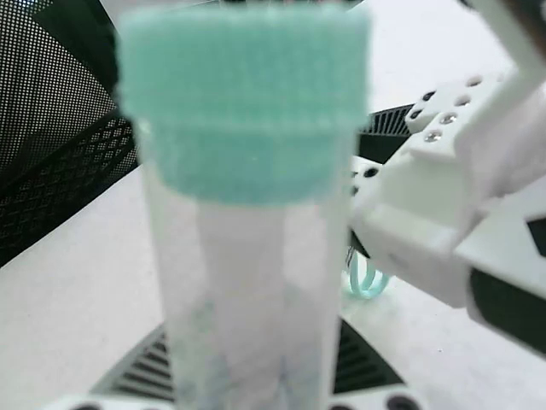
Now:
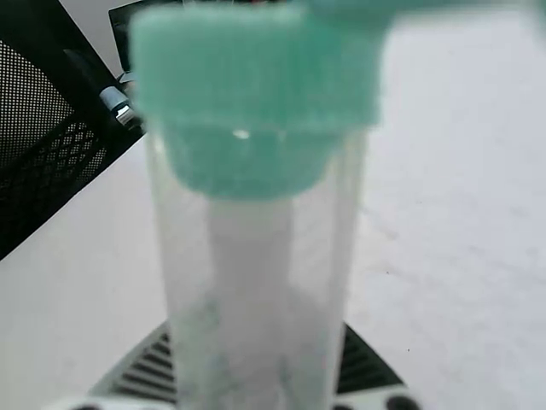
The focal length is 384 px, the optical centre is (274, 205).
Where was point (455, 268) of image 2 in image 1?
hidden
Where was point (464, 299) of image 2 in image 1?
hidden
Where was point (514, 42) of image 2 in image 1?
out of view
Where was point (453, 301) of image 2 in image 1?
hidden
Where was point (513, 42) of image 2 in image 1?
out of view
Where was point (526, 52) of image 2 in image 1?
out of view
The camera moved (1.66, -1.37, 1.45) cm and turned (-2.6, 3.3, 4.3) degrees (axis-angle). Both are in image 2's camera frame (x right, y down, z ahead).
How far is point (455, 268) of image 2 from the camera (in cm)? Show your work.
In image 1: hidden, so can't triangulate
Depth by eye ≈ 20.5 cm
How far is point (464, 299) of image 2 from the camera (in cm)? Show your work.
In image 1: hidden, so can't triangulate
Depth by eye ≈ 19.5 cm
